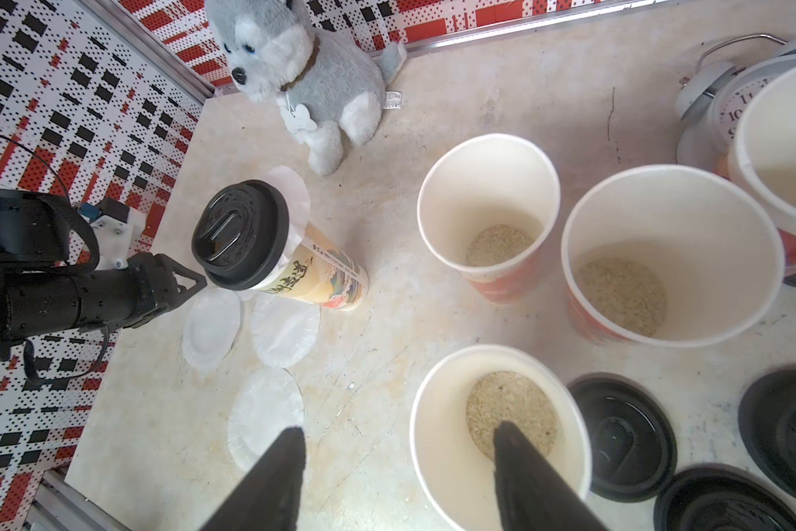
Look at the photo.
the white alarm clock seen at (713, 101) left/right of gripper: Right
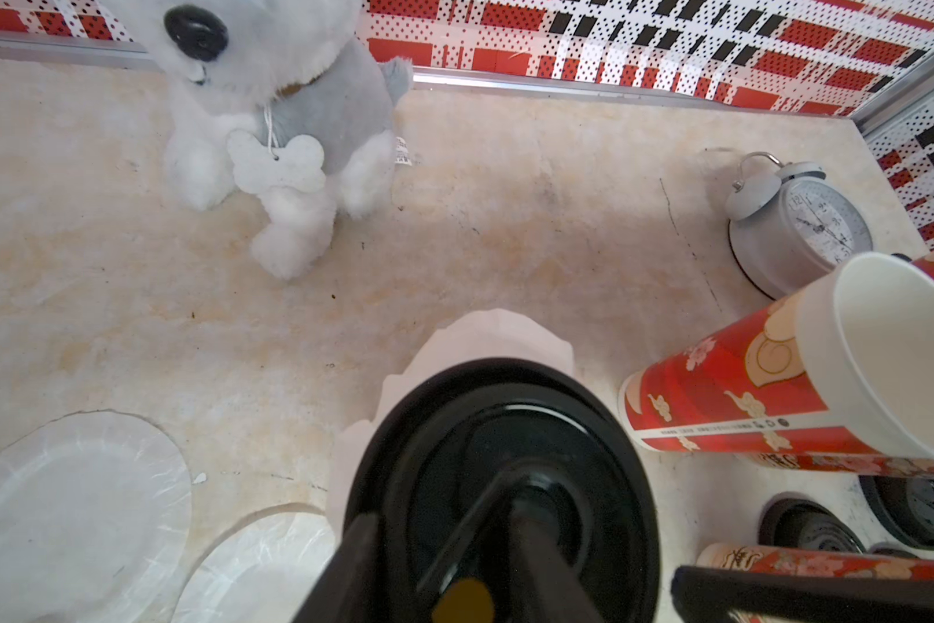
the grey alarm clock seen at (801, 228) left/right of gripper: Right
